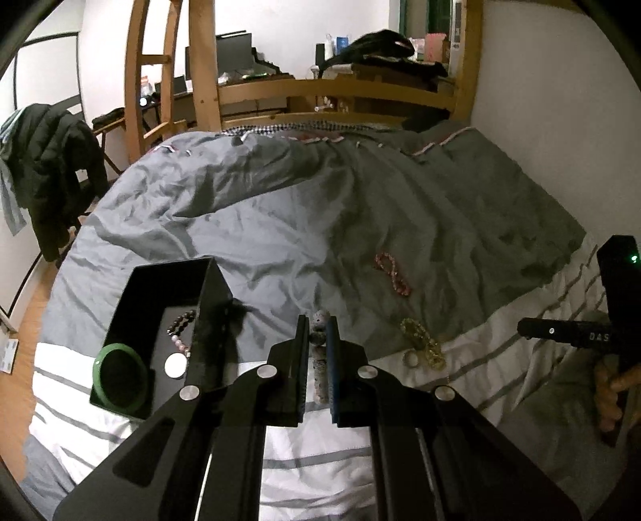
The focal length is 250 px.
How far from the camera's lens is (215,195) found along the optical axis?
0.390m

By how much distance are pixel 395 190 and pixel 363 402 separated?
0.442 m

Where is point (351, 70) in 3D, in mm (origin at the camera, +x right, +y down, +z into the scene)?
(134, -802, 771)

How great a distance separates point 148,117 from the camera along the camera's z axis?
1.399m

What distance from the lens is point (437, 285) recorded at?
30.4 centimetres

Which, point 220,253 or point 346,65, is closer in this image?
point 220,253

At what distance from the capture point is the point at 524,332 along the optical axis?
6.88 inches

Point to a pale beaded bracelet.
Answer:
(319,353)

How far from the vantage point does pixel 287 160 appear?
0.439 meters

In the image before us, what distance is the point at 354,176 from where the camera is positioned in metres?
0.482

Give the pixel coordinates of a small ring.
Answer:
(411, 358)

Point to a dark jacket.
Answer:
[44, 176]

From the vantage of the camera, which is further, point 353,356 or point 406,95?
point 406,95

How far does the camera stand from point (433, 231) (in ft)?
1.189

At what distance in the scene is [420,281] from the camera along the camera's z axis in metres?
0.315

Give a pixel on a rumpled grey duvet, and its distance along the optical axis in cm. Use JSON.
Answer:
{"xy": [281, 200], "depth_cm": 39.5}

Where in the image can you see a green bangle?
[119,377]

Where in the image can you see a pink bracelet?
(394, 273)

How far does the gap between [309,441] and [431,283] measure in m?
0.243

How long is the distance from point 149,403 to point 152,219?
30.8 cm

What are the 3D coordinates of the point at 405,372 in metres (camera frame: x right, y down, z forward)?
(0.090, 0.108, 0.227)

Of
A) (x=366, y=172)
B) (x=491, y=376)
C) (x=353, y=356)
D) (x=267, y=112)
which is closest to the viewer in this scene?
(x=353, y=356)

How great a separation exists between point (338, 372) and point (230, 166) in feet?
1.308
